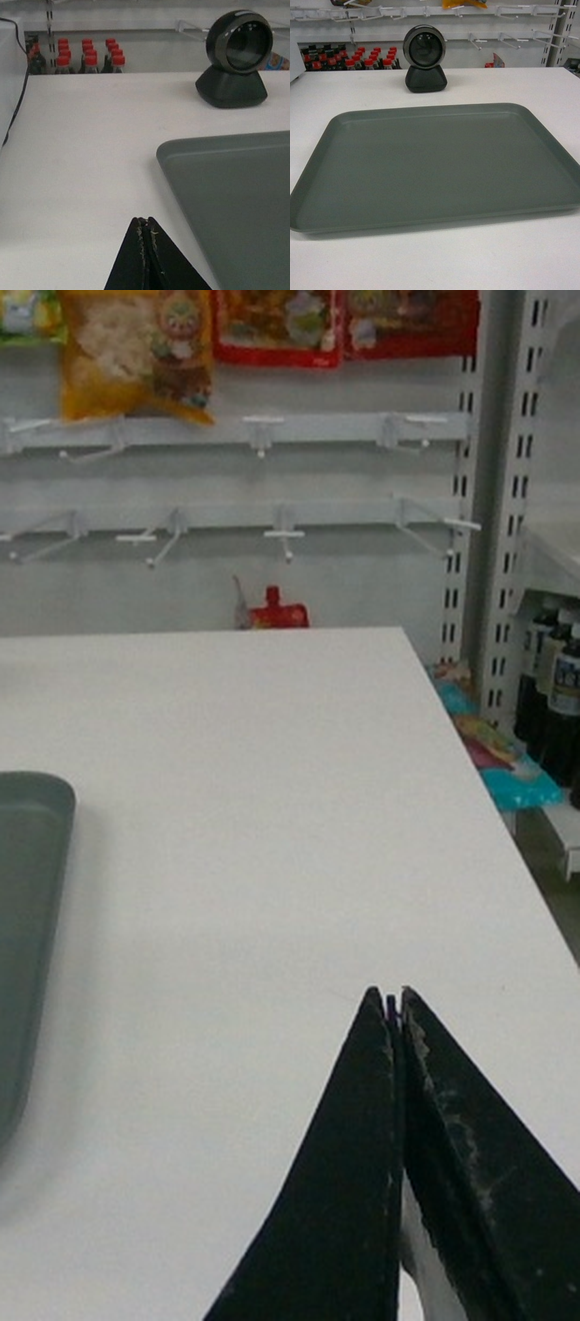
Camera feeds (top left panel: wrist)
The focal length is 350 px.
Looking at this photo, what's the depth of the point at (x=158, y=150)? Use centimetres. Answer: 40.1cm
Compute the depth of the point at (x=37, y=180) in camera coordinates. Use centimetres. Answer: 37.0cm
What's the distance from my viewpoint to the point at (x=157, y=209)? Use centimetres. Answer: 34.1cm
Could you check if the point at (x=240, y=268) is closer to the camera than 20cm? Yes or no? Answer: no
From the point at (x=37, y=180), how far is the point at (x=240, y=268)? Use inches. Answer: 8.6in
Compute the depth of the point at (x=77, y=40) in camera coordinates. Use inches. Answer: 44.3in
